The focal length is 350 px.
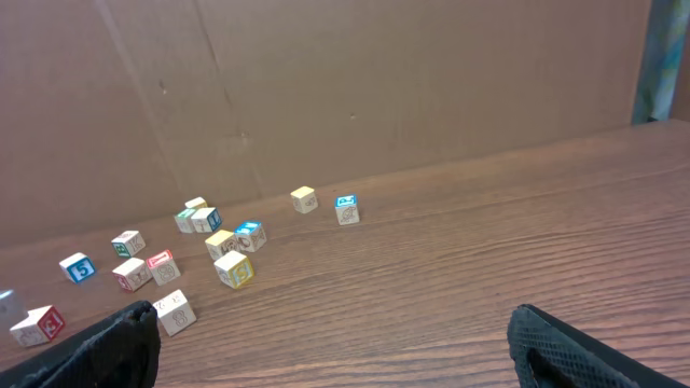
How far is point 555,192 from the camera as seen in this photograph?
45.4 cm

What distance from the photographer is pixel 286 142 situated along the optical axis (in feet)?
1.98

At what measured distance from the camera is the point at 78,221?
2.229 ft

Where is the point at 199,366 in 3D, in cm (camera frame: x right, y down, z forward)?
(-13.2, 16.2, 32.2)

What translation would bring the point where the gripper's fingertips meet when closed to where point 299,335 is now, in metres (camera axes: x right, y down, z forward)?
(-0.040, 0.101, 0.236)

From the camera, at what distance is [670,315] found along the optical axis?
0.27m

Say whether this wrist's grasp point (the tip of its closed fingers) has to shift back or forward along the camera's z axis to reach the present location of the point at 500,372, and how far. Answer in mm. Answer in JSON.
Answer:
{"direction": "forward", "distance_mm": 162}

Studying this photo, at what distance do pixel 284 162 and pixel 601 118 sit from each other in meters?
0.54

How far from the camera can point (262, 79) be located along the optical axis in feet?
1.82

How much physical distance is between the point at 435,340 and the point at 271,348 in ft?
0.49

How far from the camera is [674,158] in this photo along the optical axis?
0.47m

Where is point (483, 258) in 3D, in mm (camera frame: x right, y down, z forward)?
(151, 70, 371)

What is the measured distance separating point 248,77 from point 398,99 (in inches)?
9.57

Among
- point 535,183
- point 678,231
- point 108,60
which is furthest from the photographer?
point 108,60

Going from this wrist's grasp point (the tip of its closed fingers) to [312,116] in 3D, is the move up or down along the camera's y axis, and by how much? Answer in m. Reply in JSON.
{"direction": "up", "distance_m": 0.161}

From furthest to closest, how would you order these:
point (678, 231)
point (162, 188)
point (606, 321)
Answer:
point (162, 188) > point (678, 231) > point (606, 321)

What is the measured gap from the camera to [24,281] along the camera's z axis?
0.55 meters

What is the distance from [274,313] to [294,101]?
1.128ft

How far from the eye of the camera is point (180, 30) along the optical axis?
524mm

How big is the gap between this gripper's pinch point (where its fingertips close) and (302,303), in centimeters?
28.9

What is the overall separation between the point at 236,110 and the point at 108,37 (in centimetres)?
21.4

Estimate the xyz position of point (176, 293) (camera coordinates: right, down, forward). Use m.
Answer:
(-0.181, 0.111, 0.380)

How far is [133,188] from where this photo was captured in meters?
0.65

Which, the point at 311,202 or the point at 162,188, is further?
the point at 162,188

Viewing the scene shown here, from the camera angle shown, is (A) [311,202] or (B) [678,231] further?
(A) [311,202]

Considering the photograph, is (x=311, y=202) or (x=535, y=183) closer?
(x=535, y=183)

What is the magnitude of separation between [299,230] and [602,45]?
54.0cm
